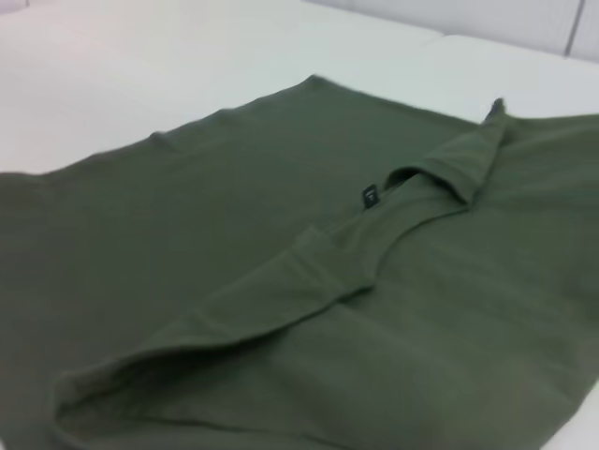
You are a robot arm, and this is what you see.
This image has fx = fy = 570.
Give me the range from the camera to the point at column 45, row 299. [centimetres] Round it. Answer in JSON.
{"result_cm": 34}
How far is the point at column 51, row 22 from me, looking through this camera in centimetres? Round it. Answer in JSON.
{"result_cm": 86}
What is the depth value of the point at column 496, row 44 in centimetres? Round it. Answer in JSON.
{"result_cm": 86}
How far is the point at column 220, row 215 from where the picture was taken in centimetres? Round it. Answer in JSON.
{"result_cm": 42}
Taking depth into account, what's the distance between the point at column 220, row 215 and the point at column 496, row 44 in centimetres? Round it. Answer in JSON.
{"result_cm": 63}
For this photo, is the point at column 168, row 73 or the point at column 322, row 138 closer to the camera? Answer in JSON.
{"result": "point at column 322, row 138"}
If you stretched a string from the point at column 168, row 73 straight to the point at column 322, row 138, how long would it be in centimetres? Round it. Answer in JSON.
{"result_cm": 26}
